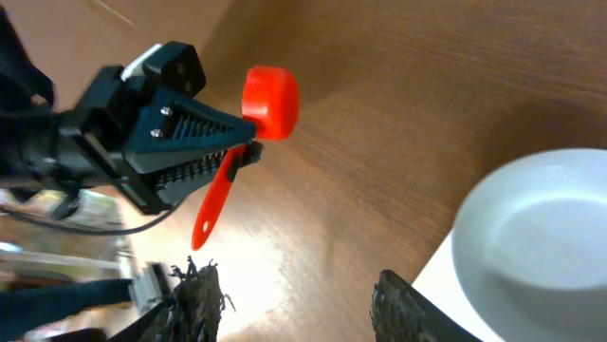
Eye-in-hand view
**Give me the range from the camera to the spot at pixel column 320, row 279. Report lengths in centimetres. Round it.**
It's about 35 cm away.

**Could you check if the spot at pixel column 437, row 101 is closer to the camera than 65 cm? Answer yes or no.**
Yes

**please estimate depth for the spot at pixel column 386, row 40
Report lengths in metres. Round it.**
About 0.41 m.

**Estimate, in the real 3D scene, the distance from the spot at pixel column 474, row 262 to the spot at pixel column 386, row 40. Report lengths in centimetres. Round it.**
~31 cm

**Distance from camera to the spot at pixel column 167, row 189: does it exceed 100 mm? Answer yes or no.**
Yes

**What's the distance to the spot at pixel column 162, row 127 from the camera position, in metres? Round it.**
Looks like 0.21 m.

